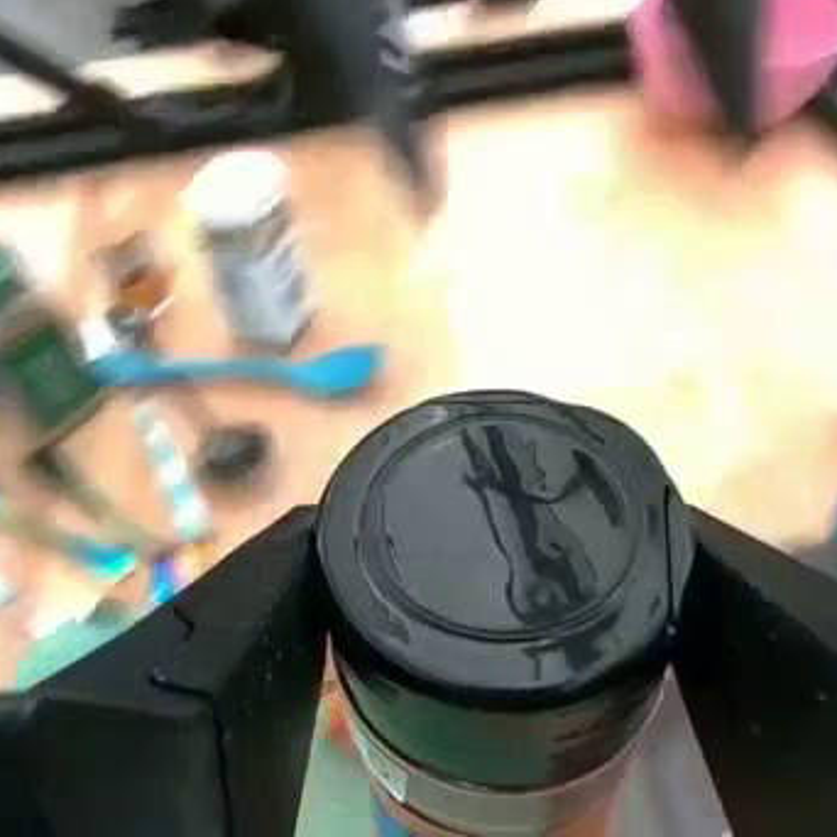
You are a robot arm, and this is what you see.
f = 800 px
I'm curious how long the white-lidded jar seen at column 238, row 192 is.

Approximately 11.2 cm

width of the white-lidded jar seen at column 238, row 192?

Approximately 4.9 cm

